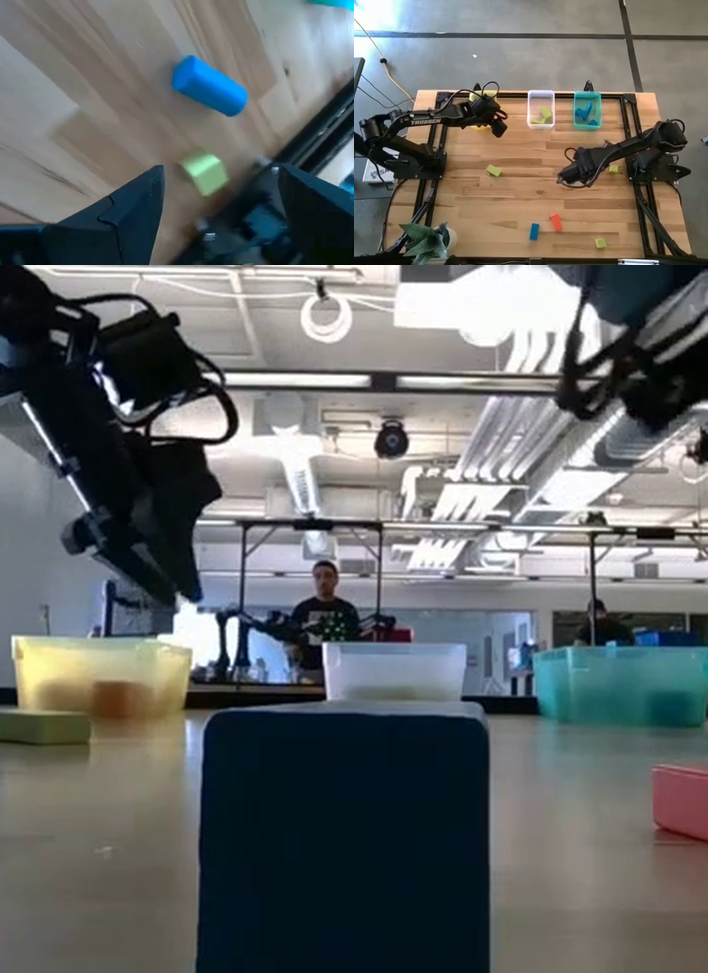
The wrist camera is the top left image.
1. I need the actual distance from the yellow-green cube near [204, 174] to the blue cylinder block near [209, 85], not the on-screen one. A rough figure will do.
The distance is about 84 mm.
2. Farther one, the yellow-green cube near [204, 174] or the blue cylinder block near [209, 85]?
I'd go with the yellow-green cube.
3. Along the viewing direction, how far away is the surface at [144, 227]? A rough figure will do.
That's 80 mm.
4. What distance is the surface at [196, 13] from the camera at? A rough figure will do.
Looks like 196 mm.
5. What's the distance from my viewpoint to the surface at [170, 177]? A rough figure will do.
The surface at [170, 177] sits about 246 mm away.
